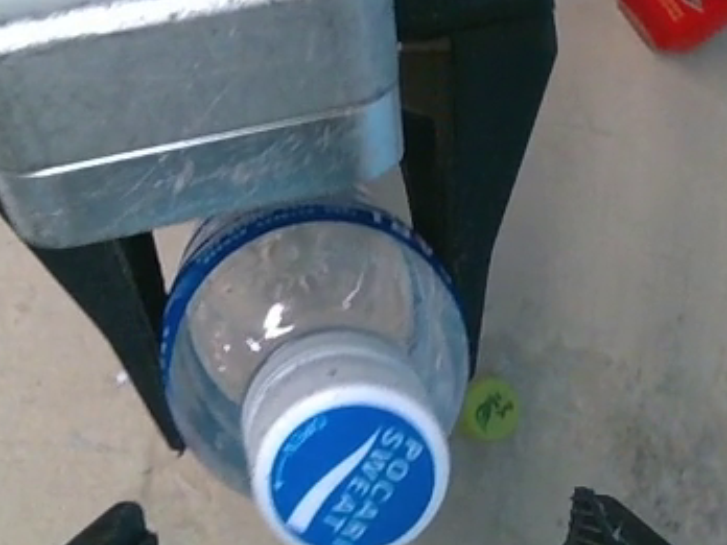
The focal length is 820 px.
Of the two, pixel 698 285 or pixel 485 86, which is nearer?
pixel 485 86

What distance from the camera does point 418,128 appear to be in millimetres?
168

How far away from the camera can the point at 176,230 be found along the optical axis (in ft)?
1.121

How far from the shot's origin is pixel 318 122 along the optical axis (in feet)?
0.259

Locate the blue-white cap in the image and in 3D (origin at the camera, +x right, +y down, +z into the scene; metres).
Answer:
[352, 475], at (-0.002, 0.029, 0.118)

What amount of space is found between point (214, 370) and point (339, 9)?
9.3 cm

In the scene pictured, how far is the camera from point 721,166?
0.488 meters

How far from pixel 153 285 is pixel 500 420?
0.856 feet

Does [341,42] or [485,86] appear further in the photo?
[485,86]

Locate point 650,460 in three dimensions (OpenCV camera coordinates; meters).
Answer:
(0.153, 0.100, 0.438)

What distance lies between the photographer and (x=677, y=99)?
481mm

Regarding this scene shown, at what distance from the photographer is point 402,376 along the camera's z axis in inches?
4.83

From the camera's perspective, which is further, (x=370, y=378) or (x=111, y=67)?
(x=370, y=378)

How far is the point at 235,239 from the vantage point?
153 mm

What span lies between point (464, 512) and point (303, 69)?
1.139 ft

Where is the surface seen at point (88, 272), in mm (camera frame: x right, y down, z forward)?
(-49, 0, 146)

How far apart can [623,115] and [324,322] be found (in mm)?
366

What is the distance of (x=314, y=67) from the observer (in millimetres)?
75
